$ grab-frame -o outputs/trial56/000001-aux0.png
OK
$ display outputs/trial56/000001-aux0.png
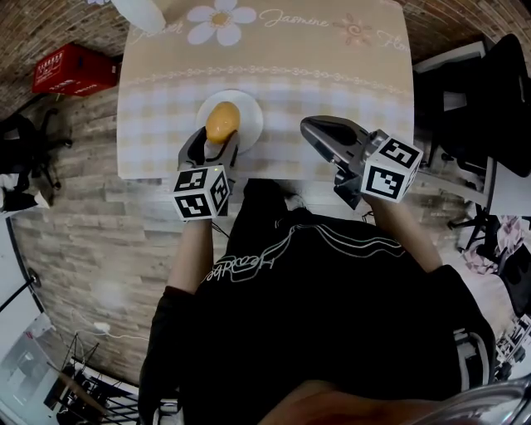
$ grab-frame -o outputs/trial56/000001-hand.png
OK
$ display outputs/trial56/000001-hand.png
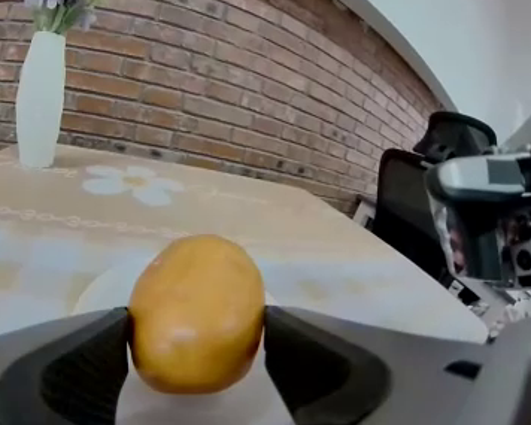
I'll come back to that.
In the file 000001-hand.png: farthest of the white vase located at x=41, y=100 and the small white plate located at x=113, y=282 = The white vase
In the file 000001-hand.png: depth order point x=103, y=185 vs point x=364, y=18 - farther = Point x=364, y=18
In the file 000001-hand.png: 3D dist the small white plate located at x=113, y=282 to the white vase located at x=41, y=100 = 30 cm
